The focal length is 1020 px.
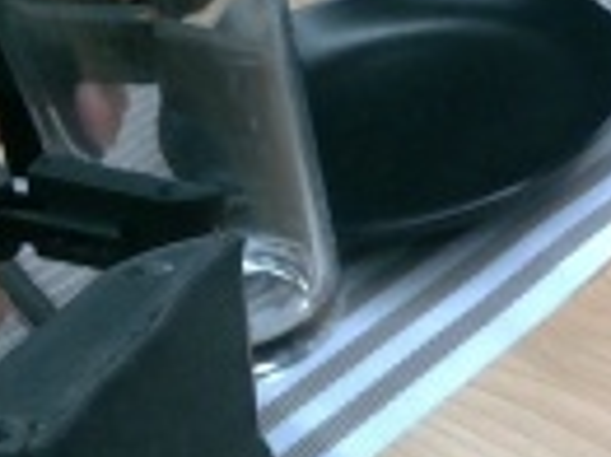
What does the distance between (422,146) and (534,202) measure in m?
0.07

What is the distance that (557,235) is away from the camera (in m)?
0.38

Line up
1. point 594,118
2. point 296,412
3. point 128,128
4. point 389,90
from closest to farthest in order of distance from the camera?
point 128,128, point 296,412, point 594,118, point 389,90

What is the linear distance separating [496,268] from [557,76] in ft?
0.40

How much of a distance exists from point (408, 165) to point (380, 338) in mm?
98

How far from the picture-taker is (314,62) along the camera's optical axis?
0.52 meters

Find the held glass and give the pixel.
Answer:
(160, 86)

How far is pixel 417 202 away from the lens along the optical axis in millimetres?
408

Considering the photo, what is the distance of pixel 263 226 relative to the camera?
24.5cm

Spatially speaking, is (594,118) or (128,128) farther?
(594,118)

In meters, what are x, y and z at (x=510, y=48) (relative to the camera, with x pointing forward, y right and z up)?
(0.479, 0.098, 0.086)

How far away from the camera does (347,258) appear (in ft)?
1.32

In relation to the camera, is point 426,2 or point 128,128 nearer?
point 128,128

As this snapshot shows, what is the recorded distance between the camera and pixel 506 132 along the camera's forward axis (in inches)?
16.98

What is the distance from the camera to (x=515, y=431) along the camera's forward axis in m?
0.31

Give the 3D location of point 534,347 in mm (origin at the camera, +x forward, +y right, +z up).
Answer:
(335, 77, -40)

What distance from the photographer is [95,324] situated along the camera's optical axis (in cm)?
8.3

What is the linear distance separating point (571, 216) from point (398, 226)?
0.07 meters
